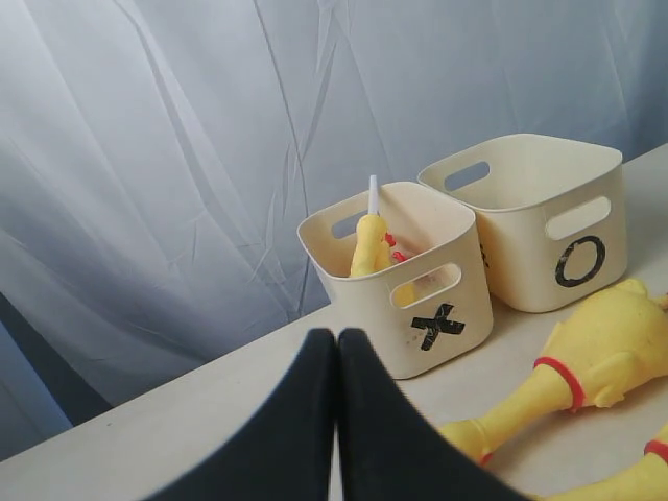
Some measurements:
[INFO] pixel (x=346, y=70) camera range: 0.821 m.
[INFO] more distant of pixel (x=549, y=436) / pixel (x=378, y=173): Pixel (x=378, y=173).
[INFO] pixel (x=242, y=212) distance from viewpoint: 0.851 m.
